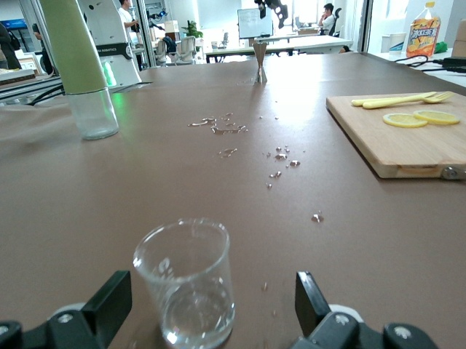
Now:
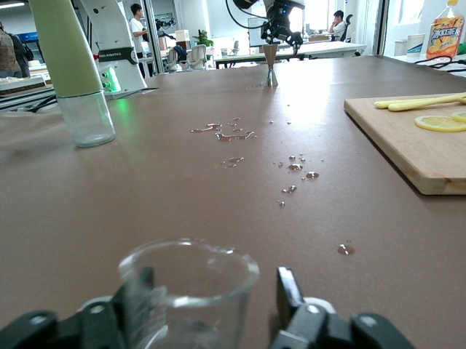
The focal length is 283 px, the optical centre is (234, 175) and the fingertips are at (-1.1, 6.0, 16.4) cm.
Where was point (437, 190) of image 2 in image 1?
[391, 174]
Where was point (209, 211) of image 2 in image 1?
[209, 194]
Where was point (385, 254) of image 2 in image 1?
[346, 220]
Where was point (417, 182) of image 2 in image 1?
[377, 168]
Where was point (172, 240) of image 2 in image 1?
[177, 221]
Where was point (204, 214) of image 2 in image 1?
[204, 197]
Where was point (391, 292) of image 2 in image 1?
[347, 246]
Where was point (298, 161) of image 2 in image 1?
[283, 151]
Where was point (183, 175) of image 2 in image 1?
[184, 164]
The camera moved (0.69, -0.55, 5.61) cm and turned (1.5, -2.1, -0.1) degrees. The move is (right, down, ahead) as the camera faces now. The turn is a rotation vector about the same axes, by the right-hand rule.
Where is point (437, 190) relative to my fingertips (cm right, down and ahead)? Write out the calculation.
Match in image 1: (391, 174)
Lens distortion: small
With the camera's turn undone = (391, 174) rotated by (-1.5, 2.1, 0.1) degrees = (405, 182)
Parallax in x = 405 - 437 = -32 px
Pixels from centre = 405 - 234 = 171 px
Depth = (focal length * move right - pixels from centre * move ahead) / parallax = (283 * 0.69 - 171 * 5.61) / (-32) = (195.27 - 959.31) / (-32) = -764.04 / (-32) = 23.9 cm
Right of the camera ≈ 17.3 cm
Down from the camera ≈ 1.3 cm
Offset = (right, down, depth) - fingertips = (17.3, 1.3, 23.9) - (-1.1, 6.0, 16.4) = (18.4, -4.7, 7.5) cm
Between the fingers? no
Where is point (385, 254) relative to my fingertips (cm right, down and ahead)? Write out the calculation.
Match in image 1: (346, 220)
Lens distortion: small
With the camera's turn undone = (346, 220) rotated by (-1.5, 2.1, 0.1) degrees = (359, 229)
Parallax in x = 359 - 385 = -26 px
Pixels from centre = 359 - 234 = 125 px
Depth = (focal length * move right - pixels from centre * move ahead) / parallax = (283 * 0.69 - 125 * 5.61) / (-26) = (195.27 - 701.25) / (-26) = -505.98 / (-26) = 19.5 cm
Right of the camera = (x - centre x) * depth / focal length = (385 - 234) * 19.5 / 283 = 10.4 cm
Down from the camera = (y - centre y) * depth / focal length = (254 - 175) * 19.5 / 283 = 5.4 cm
Offset = (right, down, depth) - fingertips = (10.4, 5.4, 19.5) - (-1.1, 6.0, 16.4) = (11.5, -0.6, 3.1) cm
Between the fingers? no
